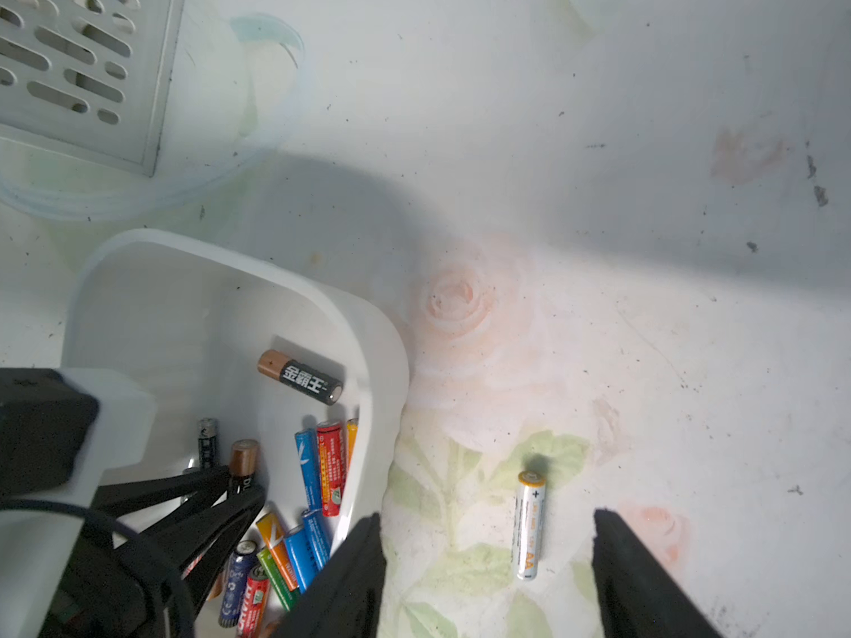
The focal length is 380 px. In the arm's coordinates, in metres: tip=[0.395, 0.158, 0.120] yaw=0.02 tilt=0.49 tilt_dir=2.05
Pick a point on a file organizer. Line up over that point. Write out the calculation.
File organizer: at (47, 61)
Going straight down, the gripper lands at: (526, 407)
Offset right in the picture ~ -0.237 m
Offset up in the picture ~ 0.164 m
Picture right, in the arm's axes = (cos(yaw), sin(yaw)) = (cos(0.02), sin(0.02)) = (1.000, 0.020)
Picture up, in the arm's axes = (-sin(yaw), cos(yaw)) = (-0.020, 1.000)
Move = offset right * picture right + offset up * picture up = -0.237 * (1.000, 0.020) + 0.164 * (-0.020, 1.000) = (-0.240, 0.159) m
New position = tip + move = (0.395, 0.158) + (-0.240, 0.159) = (0.155, 0.317) m
Distance to move = sqrt((-0.240)**2 + 0.159**2) = 0.288 m
Lined up before moving (within 0.02 m)? 0.288 >= 0.02, so no
